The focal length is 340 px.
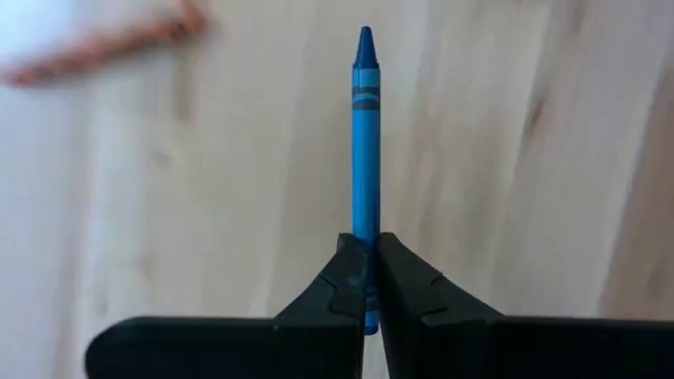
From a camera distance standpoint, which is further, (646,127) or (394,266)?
(646,127)

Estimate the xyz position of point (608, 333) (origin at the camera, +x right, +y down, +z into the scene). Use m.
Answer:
(0.028, 0.015, 0.035)

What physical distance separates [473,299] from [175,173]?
0.394 ft

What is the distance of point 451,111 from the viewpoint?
127 mm

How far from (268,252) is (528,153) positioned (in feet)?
0.352

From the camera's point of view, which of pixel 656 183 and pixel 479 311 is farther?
pixel 656 183

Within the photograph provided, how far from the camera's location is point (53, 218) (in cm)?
14.3

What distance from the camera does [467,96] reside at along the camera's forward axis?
126mm

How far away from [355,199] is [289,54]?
68mm

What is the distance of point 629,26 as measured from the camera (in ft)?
0.391

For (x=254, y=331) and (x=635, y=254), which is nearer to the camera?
(x=254, y=331)

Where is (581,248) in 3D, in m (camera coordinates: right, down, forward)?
(0.093, 0.022, 0.129)

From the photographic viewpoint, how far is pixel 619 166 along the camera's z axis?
125 millimetres

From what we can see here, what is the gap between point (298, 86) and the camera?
13.0 centimetres

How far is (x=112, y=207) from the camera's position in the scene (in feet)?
0.462

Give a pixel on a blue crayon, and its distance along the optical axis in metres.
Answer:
(364, 167), 0.093 metres

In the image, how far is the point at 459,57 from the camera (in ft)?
0.408

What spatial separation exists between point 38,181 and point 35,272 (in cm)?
4.0
